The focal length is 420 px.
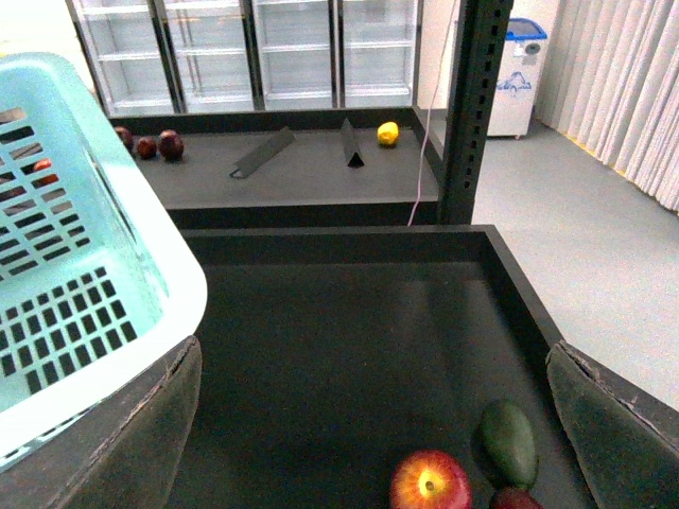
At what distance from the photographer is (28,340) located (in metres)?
0.365

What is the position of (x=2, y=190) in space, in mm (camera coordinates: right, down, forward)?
(-270, -56, 335)

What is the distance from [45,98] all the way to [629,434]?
15.47 inches

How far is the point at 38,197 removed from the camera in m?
0.349

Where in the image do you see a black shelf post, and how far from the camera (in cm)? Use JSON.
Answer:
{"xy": [472, 106], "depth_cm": 69.2}

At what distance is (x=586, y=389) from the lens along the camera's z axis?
0.279 feet

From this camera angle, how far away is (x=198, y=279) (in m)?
0.192

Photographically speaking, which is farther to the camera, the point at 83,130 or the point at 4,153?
the point at 4,153

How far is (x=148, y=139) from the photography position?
1.308 m

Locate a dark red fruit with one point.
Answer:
(517, 498)

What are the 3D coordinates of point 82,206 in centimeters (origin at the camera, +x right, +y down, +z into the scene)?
(-23.2, -4.8, 37.7)

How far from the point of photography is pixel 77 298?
0.390m

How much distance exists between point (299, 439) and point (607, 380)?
483mm

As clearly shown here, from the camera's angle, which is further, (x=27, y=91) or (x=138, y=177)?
(x=27, y=91)

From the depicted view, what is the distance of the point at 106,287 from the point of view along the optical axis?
0.395m

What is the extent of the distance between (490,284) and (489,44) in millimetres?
390

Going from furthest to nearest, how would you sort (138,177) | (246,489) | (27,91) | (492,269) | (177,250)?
(492,269) > (246,489) > (27,91) > (138,177) > (177,250)

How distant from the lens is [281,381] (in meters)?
0.588

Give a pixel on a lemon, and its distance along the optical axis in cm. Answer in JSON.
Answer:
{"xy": [389, 132], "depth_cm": 133.0}

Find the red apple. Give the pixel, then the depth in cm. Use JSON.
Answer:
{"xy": [430, 483], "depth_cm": 40.1}

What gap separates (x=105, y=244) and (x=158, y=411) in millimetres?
383

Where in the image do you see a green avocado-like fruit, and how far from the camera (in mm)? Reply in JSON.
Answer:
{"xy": [509, 443], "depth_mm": 456}
